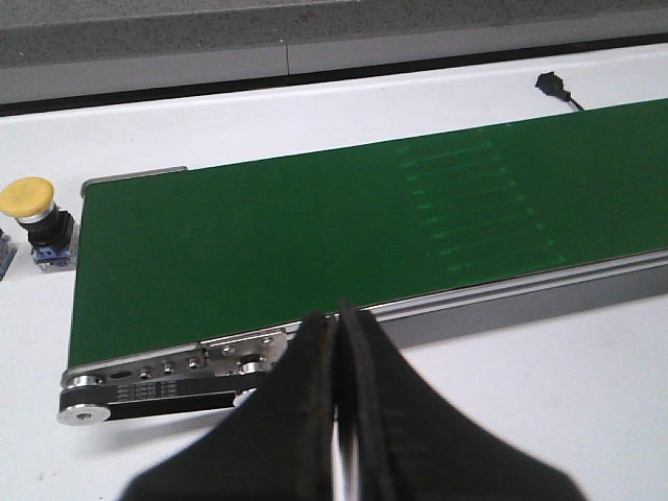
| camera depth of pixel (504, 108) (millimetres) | 558 |
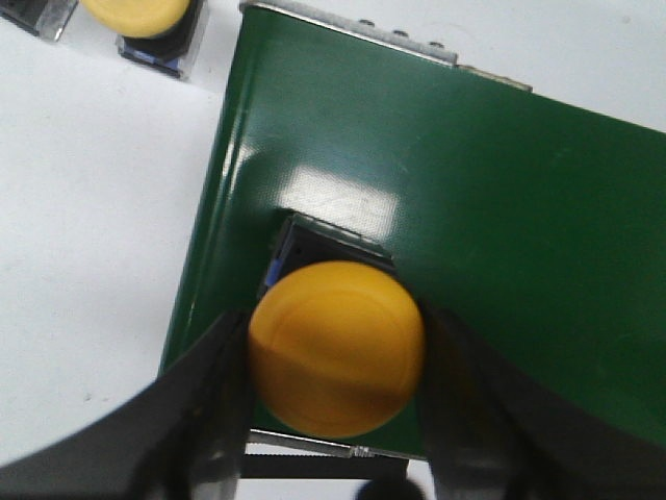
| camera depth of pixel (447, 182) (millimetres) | 196 |
